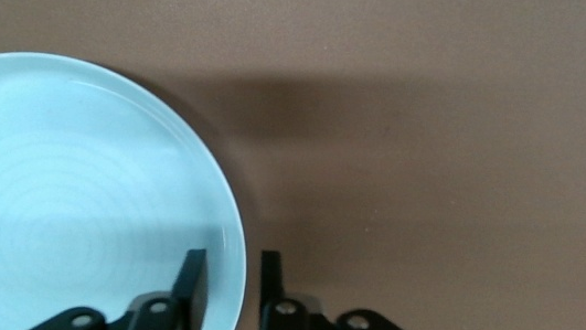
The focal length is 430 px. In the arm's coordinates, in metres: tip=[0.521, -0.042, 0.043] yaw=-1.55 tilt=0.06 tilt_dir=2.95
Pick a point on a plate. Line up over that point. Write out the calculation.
Plate: pixel (64, 192)
Going straight down, the gripper lands at: (241, 240)
Offset right in the image: about -0.085 m
Offset up in the image: about 0.020 m
Image right, in the arm's axes = (cos(yaw), sin(yaw)) = (cos(-1.55), sin(-1.55)) = (0.021, -1.000)
Image up, in the arm's axes = (-sin(yaw), cos(yaw)) = (1.000, 0.021)
Move = offset right * image right + offset up * image up = -0.085 * (0.021, -1.000) + 0.020 * (1.000, 0.021) = (0.018, 0.085) m
New position = tip + move = (0.521, -0.042) + (0.018, 0.085) = (0.539, 0.043) m
Distance to move = sqrt(0.018^2 + 0.085^2) = 0.087 m
Lined up already (within 0.02 m)? 0.087 >= 0.02, so no
